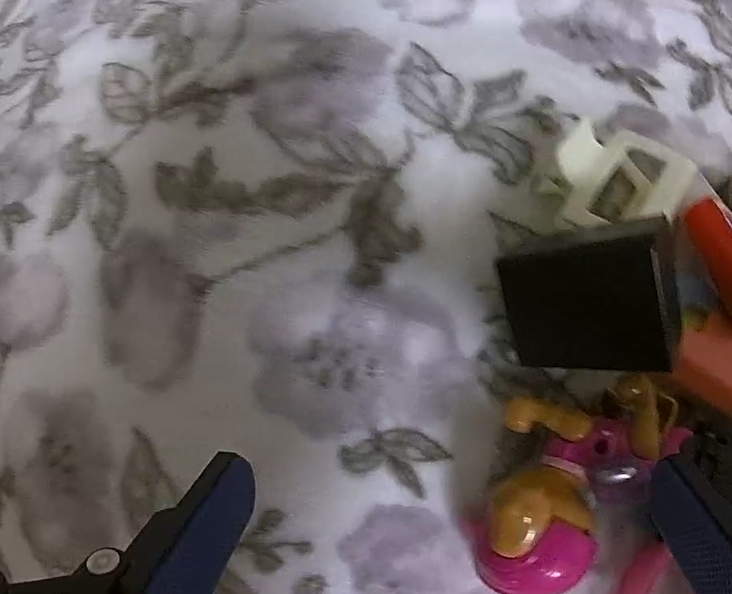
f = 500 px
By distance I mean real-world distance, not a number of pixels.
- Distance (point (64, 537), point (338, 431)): 12.7 cm
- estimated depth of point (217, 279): 17.9 cm
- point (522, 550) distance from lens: 11.7 cm
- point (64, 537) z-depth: 15.7 cm
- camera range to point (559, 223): 16.3 cm
